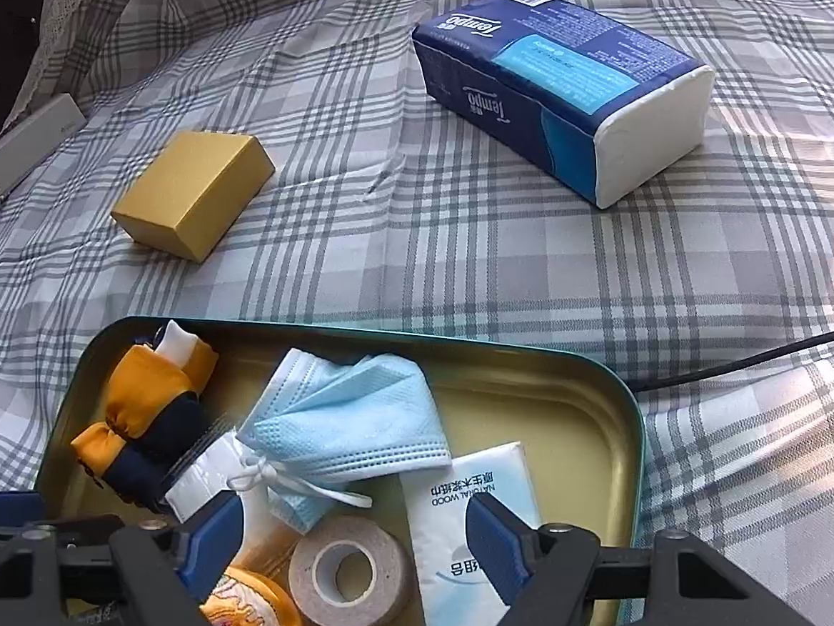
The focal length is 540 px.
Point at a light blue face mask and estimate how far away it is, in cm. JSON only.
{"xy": [326, 425], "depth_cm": 21.6}
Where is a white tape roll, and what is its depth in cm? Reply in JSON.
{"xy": [342, 534], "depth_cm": 21.8}
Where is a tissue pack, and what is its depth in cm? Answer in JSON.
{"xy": [592, 99], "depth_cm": 21.0}
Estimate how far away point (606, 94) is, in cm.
20.8
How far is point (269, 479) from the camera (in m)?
0.21
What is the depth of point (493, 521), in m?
0.11
